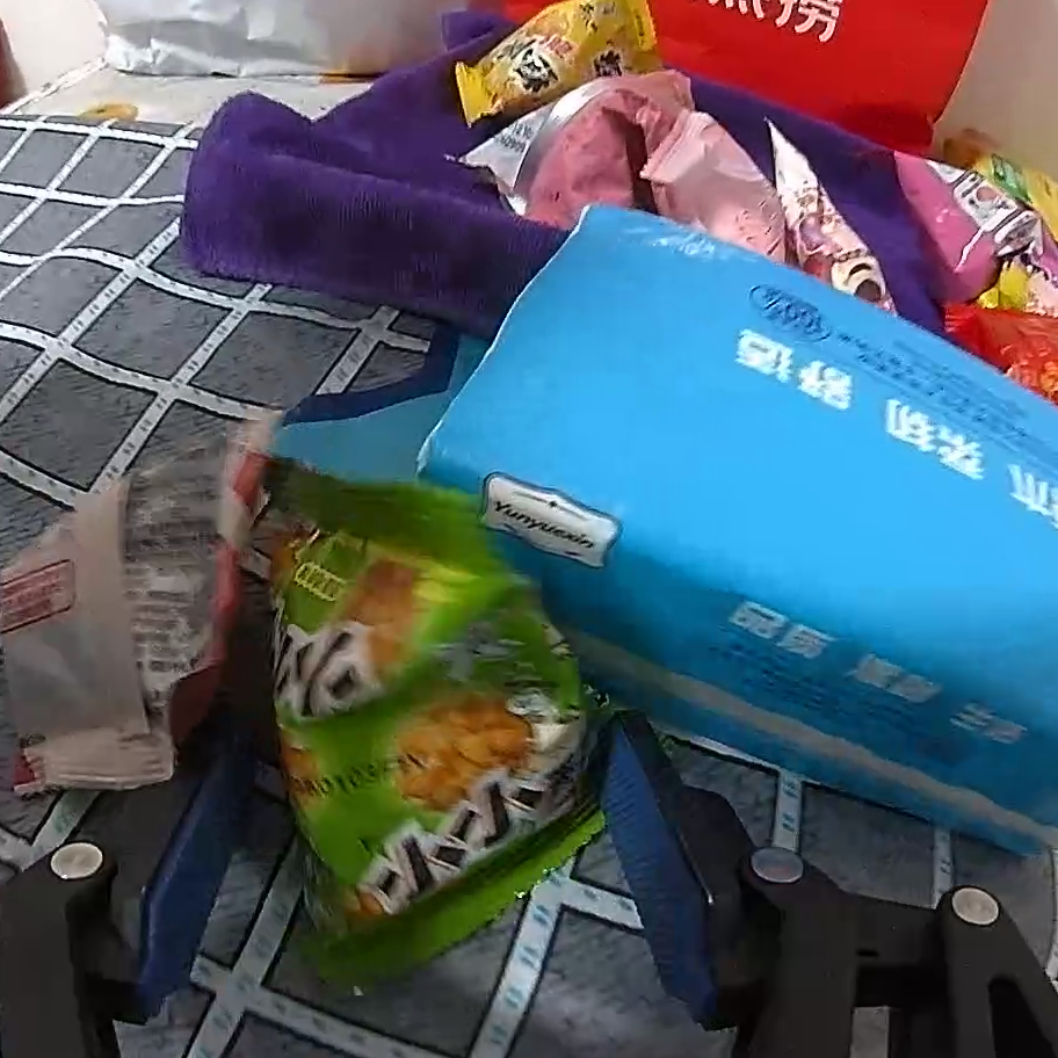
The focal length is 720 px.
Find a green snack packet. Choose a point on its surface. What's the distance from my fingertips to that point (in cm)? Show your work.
Where the fingertips would meet: at (433, 739), depth ≈ 12.9 cm
Green snack packet: at (427, 686), depth ≈ 9.5 cm
Ahead = object depth - fingertip depth = 9.5 - 12.9 = -3.4 cm
Right of the fingertips ≈ -0.1 cm
Down from the fingertips ≈ -1.7 cm
Straight-line distance = √(ahead² + right² + down²) = √((-3.4)² + (-0.1)² + (-1.7)²) = 3.8 cm
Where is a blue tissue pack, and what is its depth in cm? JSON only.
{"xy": [795, 529], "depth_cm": 9.1}
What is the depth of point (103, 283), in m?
0.200
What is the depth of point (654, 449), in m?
0.098
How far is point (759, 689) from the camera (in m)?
0.105
